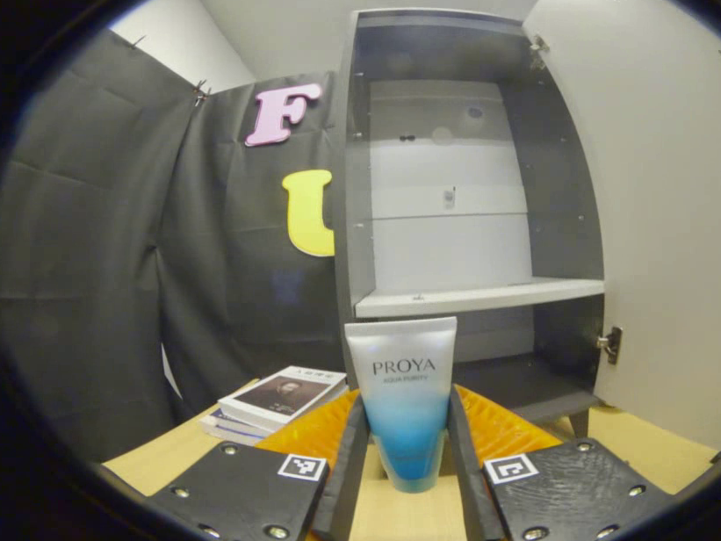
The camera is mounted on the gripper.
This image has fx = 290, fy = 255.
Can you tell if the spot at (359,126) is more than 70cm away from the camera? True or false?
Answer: False
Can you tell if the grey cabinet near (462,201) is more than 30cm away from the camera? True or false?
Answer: True
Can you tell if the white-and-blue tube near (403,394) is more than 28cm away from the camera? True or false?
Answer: False
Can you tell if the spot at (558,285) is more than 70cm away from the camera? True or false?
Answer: False
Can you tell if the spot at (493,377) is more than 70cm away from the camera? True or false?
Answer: False
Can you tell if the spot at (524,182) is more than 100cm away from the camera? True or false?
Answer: False
